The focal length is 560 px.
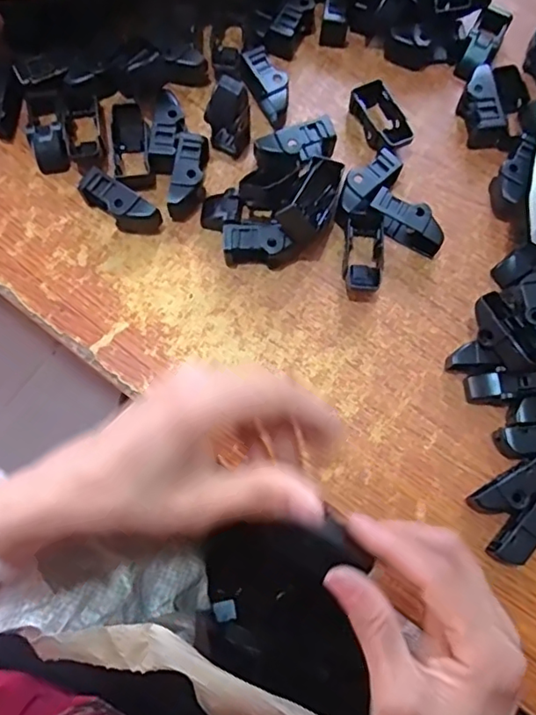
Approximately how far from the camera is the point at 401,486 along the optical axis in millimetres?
321

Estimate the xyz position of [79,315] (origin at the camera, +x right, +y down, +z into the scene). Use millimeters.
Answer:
(-113, -25, 339)

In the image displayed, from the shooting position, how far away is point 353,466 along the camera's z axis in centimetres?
32.4

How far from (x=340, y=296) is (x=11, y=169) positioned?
8.85 inches

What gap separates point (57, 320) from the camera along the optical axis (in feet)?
1.111

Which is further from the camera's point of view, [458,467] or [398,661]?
[458,467]

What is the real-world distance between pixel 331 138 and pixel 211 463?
0.224 m

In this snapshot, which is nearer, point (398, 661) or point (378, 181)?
point (398, 661)

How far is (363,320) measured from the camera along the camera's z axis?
34.5 cm

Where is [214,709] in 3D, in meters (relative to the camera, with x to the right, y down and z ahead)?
(-0.031, 0.207, 0.331)

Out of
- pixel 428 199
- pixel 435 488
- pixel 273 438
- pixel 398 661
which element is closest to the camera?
pixel 398 661

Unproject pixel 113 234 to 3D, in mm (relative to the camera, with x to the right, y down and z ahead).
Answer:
(-97, -77, 354)

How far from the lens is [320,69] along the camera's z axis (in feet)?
1.268

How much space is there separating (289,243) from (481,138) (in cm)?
15.3

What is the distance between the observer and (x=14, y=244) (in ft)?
1.142

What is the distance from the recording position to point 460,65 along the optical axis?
1.258ft

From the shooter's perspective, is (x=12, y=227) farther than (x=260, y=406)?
Yes

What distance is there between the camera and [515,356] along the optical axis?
1.011ft

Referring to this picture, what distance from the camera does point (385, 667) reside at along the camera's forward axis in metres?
0.232

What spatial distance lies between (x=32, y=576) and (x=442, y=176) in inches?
15.09

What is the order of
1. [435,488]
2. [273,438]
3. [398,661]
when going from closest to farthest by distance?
[398,661], [273,438], [435,488]

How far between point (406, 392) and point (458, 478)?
57mm

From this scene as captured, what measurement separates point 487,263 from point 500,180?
0.054 meters
